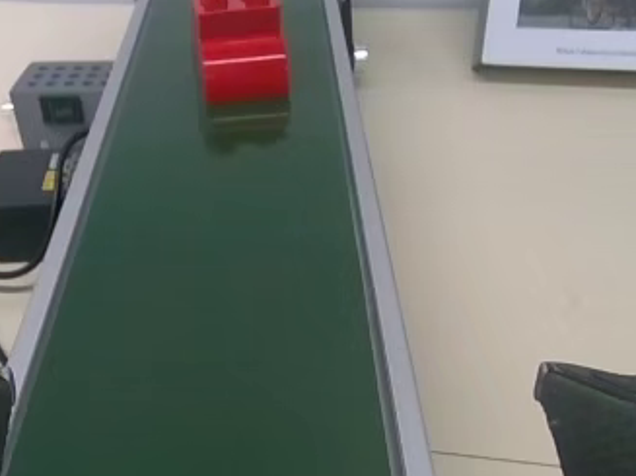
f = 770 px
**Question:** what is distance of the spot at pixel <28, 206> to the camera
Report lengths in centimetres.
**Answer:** The camera is 33.6 cm from the spot at pixel <28, 206>.

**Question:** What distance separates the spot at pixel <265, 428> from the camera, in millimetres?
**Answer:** 178 mm or so.

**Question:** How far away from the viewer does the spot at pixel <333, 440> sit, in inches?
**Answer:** Roughly 6.9 in from the viewpoint.

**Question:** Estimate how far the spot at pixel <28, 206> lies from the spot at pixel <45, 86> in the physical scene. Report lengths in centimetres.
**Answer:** About 12.0 cm, straight-line.

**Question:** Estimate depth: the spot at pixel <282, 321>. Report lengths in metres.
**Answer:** 0.211 m, roughly.

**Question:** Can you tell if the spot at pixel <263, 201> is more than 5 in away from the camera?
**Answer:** yes

